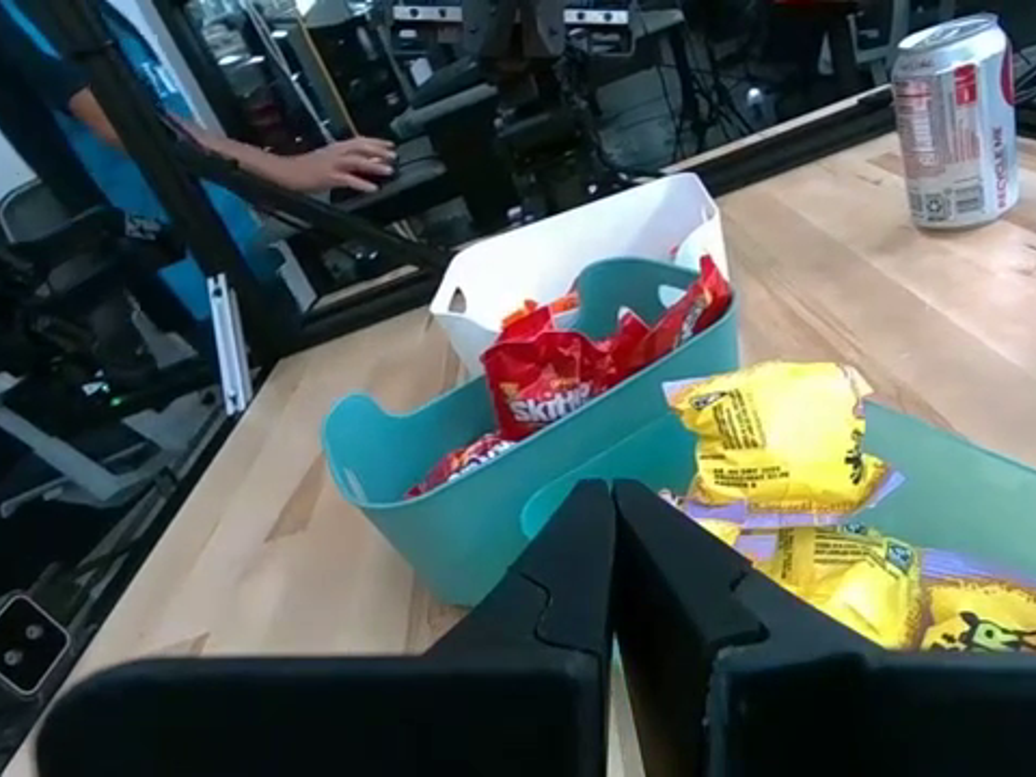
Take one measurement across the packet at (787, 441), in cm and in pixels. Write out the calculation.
Real size ~ 5.8 cm
Edge pixels: (698, 459), (864, 427)
Size in the image = sqrt((864 - 698)**2 + (459 - 427)**2) = 169 px
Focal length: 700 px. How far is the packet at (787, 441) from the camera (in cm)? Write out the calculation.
Distance = focal length * real size / size in the image = 700 * 5.8 / 169 = 24.0 cm
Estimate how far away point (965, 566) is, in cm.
22.6
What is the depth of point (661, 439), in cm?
29.2
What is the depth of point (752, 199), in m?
0.671
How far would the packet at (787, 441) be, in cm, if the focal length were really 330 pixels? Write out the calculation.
Distance = focal length * real size / size in the image = 330 * 5.8 / 169 = 11.3 cm
